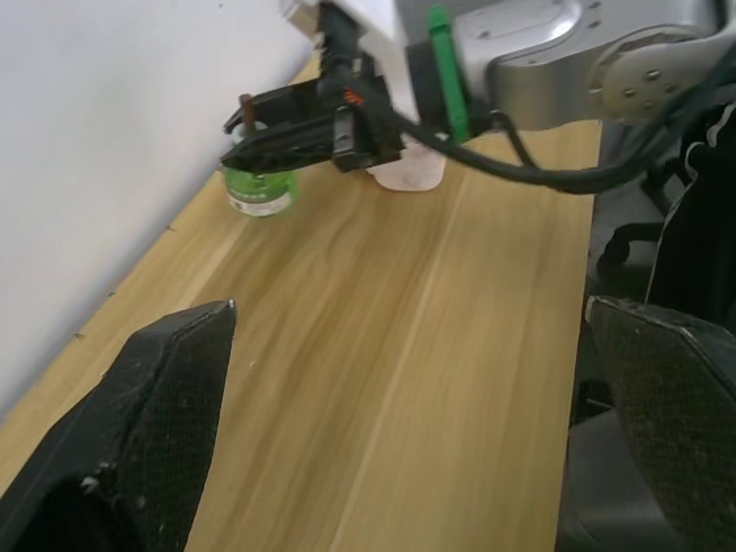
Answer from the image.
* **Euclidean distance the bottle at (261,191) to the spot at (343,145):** 12.4cm
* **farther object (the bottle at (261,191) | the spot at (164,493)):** the bottle at (261,191)
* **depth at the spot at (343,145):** 24.5cm
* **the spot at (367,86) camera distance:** 22.7cm
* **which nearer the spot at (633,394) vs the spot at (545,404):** the spot at (633,394)
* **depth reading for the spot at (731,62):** 20.8cm
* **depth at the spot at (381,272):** 35.1cm
